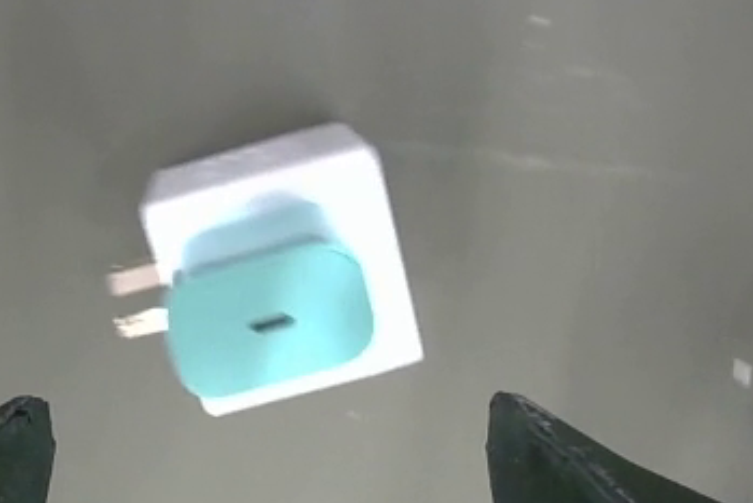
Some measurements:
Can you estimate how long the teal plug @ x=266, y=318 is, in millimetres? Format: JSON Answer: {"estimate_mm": 42}
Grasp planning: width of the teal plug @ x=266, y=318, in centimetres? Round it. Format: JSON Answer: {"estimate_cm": 3}
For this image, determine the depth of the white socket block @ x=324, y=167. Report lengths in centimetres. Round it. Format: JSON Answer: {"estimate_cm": 20}
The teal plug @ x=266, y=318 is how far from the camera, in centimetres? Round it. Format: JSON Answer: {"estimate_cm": 17}
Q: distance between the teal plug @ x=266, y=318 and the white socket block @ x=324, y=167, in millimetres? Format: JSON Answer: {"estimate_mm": 51}
